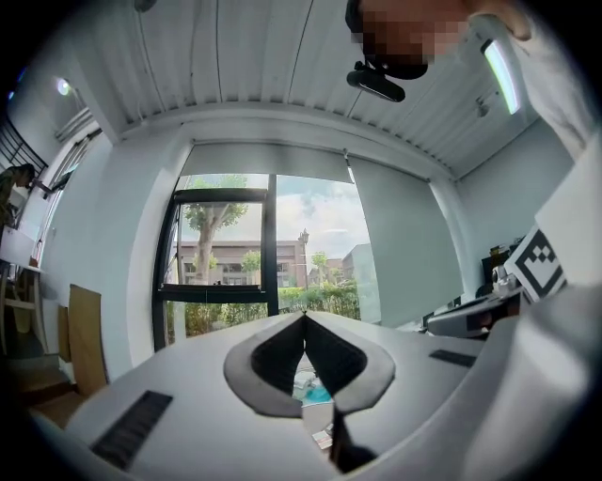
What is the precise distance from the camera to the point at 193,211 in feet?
3.54

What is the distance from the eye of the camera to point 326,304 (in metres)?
1.08

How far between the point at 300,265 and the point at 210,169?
117.3 centimetres

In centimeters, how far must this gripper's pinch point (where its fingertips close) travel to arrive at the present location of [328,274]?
106.8

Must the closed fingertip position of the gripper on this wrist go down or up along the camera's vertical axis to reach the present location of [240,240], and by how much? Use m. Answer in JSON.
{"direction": "up", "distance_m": 0.061}

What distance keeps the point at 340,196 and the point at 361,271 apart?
74.3cm

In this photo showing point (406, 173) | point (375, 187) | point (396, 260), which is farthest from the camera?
point (406, 173)

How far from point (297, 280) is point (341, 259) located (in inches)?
16.36

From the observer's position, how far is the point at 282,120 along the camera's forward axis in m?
1.18

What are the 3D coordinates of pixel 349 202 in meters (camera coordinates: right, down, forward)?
(0.481, -0.393, 1.341)

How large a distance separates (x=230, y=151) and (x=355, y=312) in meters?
1.90

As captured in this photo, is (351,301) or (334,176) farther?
(334,176)

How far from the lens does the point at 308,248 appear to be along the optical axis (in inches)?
45.31

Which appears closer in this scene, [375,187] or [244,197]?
[244,197]

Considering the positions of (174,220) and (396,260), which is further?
(396,260)

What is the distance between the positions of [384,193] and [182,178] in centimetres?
210.8

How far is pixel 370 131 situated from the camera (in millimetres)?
1330

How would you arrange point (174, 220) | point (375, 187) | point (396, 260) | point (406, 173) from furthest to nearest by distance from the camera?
point (406, 173) > point (375, 187) > point (396, 260) > point (174, 220)

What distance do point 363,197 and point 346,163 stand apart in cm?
45.7

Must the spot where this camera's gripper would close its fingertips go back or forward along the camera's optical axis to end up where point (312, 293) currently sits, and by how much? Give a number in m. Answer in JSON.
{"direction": "forward", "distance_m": 0.967}

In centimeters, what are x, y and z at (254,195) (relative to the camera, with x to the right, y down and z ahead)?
(-39.9, -39.7, 115.6)

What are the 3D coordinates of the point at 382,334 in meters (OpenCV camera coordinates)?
(0.044, 0.050, 0.063)

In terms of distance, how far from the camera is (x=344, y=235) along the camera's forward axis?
1.24 metres

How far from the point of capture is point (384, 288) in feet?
3.59

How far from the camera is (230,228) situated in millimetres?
1107

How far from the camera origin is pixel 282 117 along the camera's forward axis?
1.17 meters

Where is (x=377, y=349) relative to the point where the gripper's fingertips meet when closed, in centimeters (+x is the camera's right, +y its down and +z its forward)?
(2.6, -0.5, -6.0)
